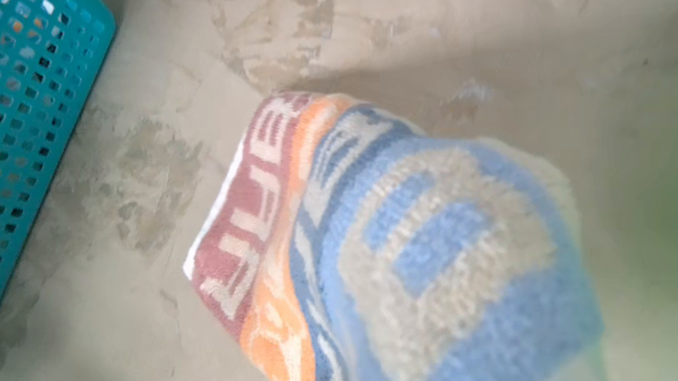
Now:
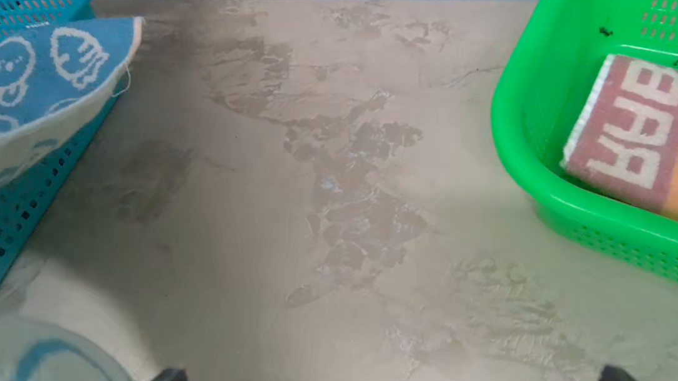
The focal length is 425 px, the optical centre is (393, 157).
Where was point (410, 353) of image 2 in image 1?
out of view
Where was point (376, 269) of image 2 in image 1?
out of view
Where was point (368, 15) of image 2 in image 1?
out of view
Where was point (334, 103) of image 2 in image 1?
[398, 97]
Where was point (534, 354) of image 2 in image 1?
out of view
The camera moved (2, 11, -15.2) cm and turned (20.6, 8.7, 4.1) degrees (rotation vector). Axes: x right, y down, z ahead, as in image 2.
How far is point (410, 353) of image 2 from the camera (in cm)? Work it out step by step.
In image 1: out of view, so can't triangulate
Depth ≈ 27.6 cm
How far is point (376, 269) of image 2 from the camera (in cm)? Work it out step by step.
In image 1: out of view, so can't triangulate
Depth ≈ 31.0 cm
